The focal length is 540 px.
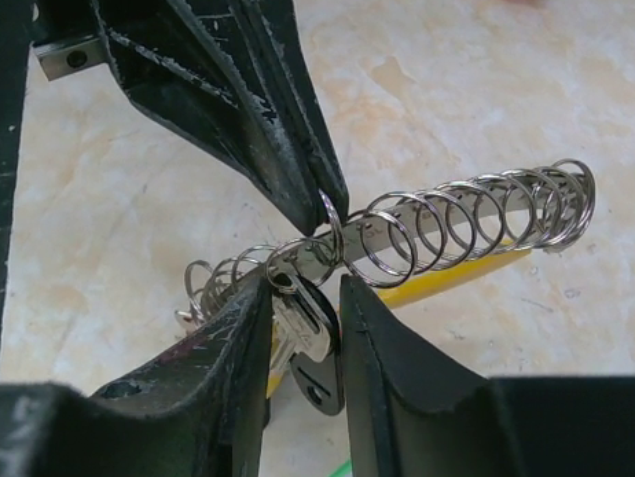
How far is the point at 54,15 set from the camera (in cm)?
15.3

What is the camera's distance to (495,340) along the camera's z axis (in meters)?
0.30

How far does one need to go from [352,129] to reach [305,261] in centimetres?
23.0

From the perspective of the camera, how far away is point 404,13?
417 mm

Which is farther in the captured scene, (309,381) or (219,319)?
(309,381)

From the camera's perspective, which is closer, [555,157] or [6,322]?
[6,322]

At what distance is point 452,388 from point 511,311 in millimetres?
251

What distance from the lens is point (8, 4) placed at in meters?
0.38

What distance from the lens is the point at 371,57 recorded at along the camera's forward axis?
0.39 m

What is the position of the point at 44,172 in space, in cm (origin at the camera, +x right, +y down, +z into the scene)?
(-15.6, -3.8, 30.7)

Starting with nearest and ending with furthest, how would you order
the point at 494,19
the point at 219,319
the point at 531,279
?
the point at 219,319 < the point at 531,279 < the point at 494,19

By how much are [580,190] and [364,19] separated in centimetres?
31.3

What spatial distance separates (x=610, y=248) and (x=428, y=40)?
0.20m

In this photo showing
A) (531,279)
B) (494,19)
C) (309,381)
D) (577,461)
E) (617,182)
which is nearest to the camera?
(577,461)

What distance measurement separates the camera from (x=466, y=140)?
1.191 ft

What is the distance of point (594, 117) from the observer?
1.285 feet

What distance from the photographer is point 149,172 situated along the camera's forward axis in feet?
1.04

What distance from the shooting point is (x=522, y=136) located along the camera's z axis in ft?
1.22

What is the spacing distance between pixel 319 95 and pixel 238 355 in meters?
0.29

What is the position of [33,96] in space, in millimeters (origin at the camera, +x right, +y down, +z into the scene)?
(-177, -88, 332)

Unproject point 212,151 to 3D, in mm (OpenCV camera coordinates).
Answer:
(-30, -25, 152)

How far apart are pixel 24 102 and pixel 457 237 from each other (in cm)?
31.9

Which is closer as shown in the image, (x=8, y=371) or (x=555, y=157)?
(x=8, y=371)
